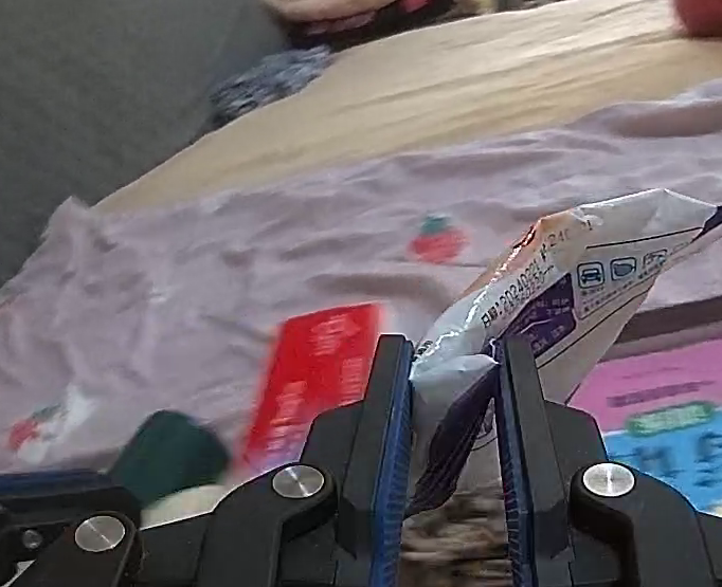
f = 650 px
From the crinkled foil snack packet seen at (556, 297) to pixel (231, 15) it is 1755 mm.
The crinkled foil snack packet seen at (556, 297) is at a depth of 143 mm.
The camera sees pixel (377, 127) at a depth of 996 mm.
As for pixel (116, 3) and pixel (345, 207), the farther away is pixel (116, 3).
From where the picture was taken, pixel (323, 88) is about 1424 mm away.
Going straight from pixel (84, 340) to pixel (390, 144) covers 496 mm.
